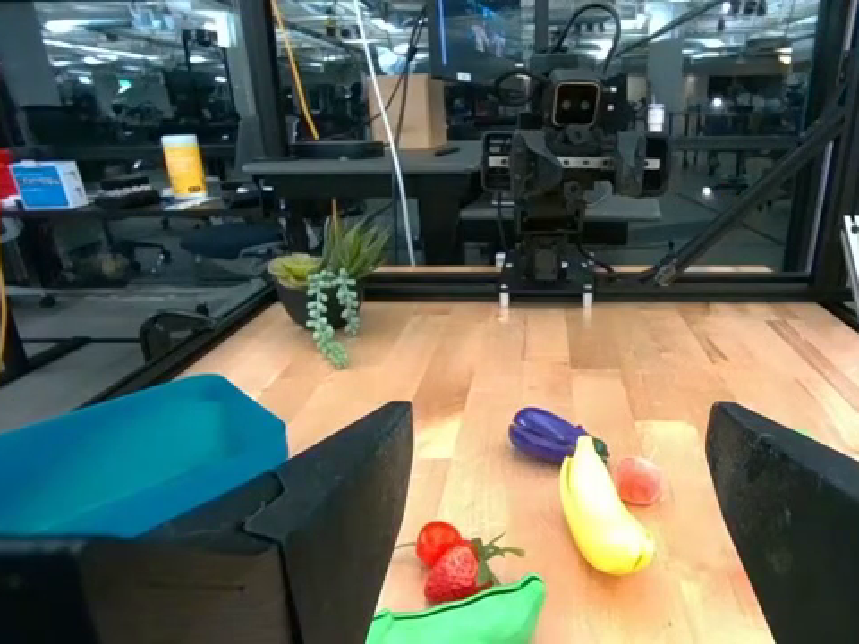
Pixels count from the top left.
(1) Pushing the blue tupperware in a straight line until it touches the banana: which way does the blue tupperware travel in the camera's view, left or right?
(A) left (B) right
Solution: B
(2) Using a depth slice that isolates whichever of the green pea pod and the blue tupperware is nearer, would the slice exclude the blue tupperware?
(A) yes (B) no
Solution: A
(3) To set a cup at the far left of the pair in the image, next to which object should it go, the green pea pod or the blue tupperware?
(A) the blue tupperware (B) the green pea pod
Solution: A
(4) If this image were projected onto a thin screen and watched from in front of the screen, would the small strawberry at pixel x=460, y=575 appear to the right or left of the banana?
(A) right (B) left
Solution: B
(5) In a camera frame with z pointing forward, is the z-offset from the green pea pod to the eggplant negative or positive?
(A) negative (B) positive
Solution: B
